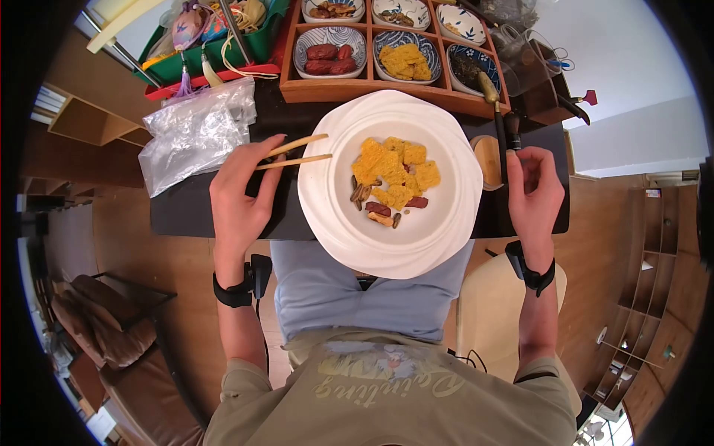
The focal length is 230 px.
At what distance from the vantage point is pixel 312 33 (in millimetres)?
229

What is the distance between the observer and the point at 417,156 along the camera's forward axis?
274mm

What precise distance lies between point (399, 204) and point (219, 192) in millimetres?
204

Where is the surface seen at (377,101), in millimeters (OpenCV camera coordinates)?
(12, -136, 246)

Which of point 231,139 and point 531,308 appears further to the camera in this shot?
point 531,308

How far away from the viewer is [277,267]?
1.629 ft

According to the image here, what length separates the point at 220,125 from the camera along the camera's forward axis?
231 millimetres

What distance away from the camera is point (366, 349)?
32.0 cm

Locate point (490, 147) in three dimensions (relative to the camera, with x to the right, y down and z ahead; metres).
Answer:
(0.183, -0.103, 0.296)

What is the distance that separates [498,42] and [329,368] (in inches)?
25.00

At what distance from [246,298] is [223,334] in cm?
9.6

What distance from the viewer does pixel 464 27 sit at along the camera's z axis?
0.934 ft

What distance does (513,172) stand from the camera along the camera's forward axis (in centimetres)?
23.5

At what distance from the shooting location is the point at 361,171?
26.8 centimetres

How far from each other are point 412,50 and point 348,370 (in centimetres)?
46.1

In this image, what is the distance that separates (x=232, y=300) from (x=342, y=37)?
0.390m

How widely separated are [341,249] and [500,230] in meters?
0.303

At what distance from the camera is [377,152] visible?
261 mm

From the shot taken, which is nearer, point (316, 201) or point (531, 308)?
point (316, 201)

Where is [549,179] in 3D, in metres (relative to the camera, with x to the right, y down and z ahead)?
(0.215, -0.044, 0.204)

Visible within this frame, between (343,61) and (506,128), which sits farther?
(506,128)
